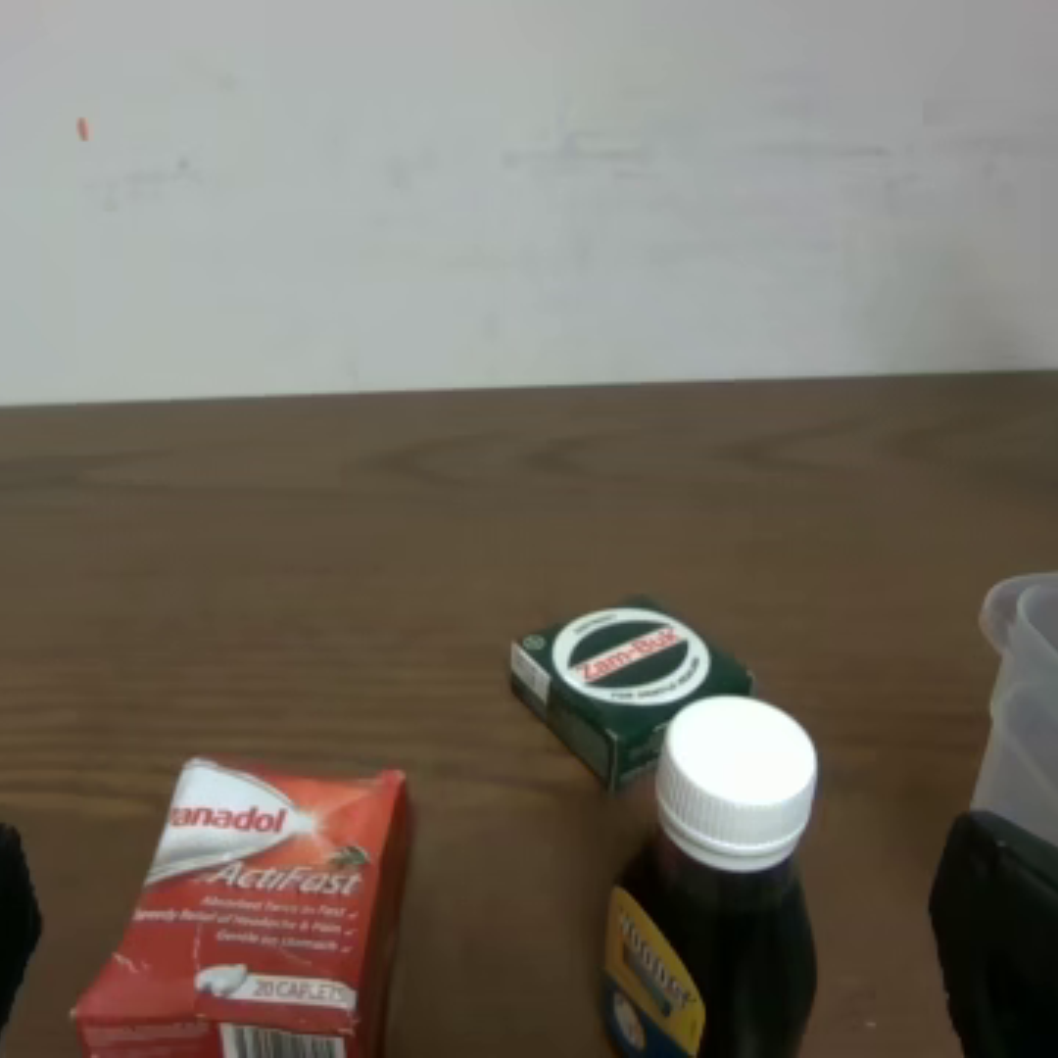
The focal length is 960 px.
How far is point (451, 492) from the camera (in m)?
0.51
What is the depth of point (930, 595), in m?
0.42
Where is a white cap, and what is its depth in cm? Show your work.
Pixel: (736, 777)
Edges: (737, 697), (737, 871)
Size in the image = 871 − 697 = 174 px
Physical size ≈ 3.4 cm
Depth = focal length × physical size ÷ size in the image = 960 × 3.4 ÷ 174 = 18.8 cm
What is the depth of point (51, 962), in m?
0.28
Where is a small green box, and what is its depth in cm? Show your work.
Pixel: (612, 671)
Edges: (553, 727), (686, 626)
Size in the image = √((686 − 553)² + (727 − 626)²) = 167 px
Physical size ≈ 6.4 cm
Depth = focal length × physical size ÷ size in the image = 960 × 6.4 ÷ 167 = 36.8 cm
